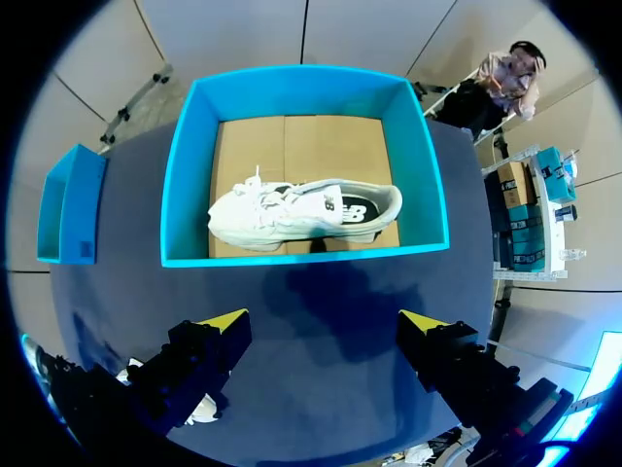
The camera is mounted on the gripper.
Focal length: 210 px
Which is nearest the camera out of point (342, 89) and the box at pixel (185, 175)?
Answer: The box at pixel (185, 175).
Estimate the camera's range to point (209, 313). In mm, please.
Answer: Around 320 mm.
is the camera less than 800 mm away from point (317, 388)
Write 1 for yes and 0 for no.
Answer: 1
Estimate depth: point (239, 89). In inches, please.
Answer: Around 10.4 in.
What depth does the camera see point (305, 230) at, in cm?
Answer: Around 25.9 cm.
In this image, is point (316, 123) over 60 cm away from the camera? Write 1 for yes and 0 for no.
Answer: 0
